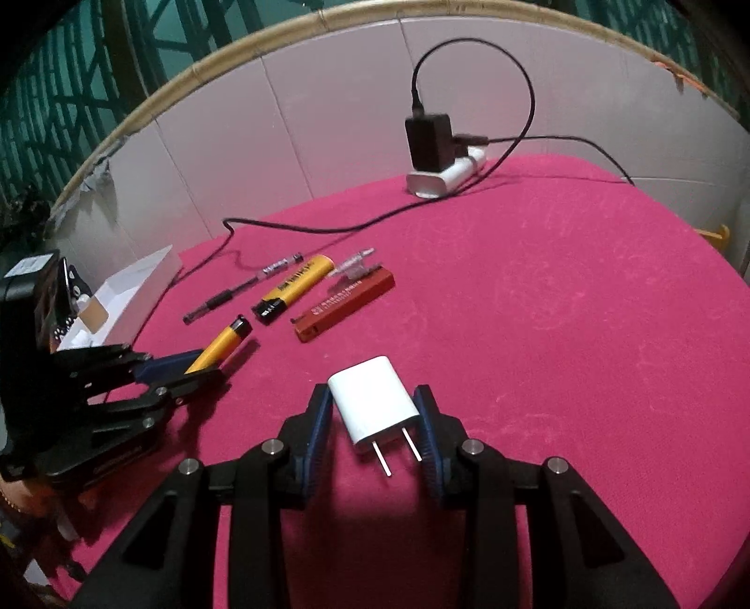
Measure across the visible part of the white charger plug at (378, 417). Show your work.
True size ≈ 2.6 cm
Edge pixels: (348, 431), (413, 403)
Size in the image = √((413 - 348)² + (431 - 403)²) = 71 px
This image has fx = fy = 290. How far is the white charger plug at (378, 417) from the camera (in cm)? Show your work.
Depth = focal length × true size / size in the image = 290 × 2.6 / 71 = 10.6 cm
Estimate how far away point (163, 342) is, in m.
0.256
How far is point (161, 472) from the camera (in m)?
0.143
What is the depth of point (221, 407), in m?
0.176
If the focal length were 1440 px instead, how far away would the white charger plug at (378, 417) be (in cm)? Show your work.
Depth = focal length × true size / size in the image = 1440 × 2.6 / 71 = 52.7 cm
